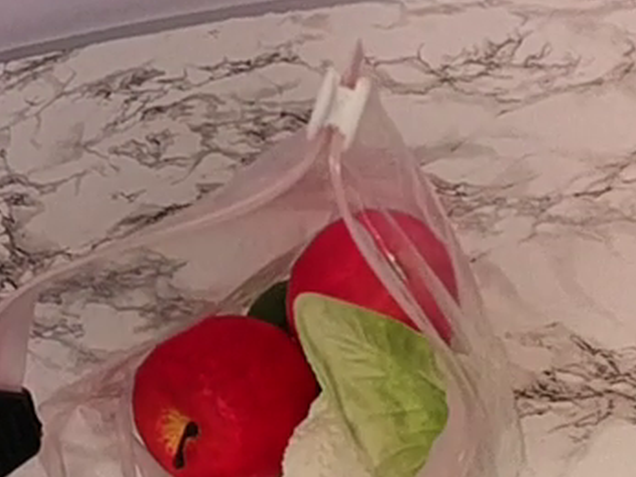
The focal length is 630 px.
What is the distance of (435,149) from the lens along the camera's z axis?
494 mm

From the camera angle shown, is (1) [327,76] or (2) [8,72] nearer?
(1) [327,76]

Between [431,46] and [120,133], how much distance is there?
30.8 cm

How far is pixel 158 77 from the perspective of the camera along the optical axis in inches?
24.18

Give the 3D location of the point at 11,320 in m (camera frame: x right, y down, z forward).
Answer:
(-0.072, 0.020, 0.137)

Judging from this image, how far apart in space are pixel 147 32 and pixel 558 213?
0.472 meters

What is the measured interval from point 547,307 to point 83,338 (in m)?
0.357

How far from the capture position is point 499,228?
1.476 feet

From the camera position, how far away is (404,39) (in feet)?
1.824

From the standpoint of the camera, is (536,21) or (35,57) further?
(35,57)

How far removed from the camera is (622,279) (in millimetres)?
409

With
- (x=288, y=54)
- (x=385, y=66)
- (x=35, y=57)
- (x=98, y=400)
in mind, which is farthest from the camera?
(x=35, y=57)

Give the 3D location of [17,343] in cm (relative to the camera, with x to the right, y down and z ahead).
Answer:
(-7.1, 2.6, 13.8)

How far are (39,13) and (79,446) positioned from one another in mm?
528

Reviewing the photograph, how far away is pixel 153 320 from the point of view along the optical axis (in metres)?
0.481

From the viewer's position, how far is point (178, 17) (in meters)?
0.657

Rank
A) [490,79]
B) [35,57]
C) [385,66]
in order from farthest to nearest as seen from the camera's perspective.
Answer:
[35,57], [385,66], [490,79]

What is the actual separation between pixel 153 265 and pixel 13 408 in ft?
1.246

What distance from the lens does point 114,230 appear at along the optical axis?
0.534 m

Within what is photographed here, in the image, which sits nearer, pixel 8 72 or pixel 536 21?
pixel 536 21

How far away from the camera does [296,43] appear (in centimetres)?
58.8

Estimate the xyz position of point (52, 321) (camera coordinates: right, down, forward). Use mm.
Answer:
(-225, 74, 504)

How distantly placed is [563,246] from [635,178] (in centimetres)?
8.1
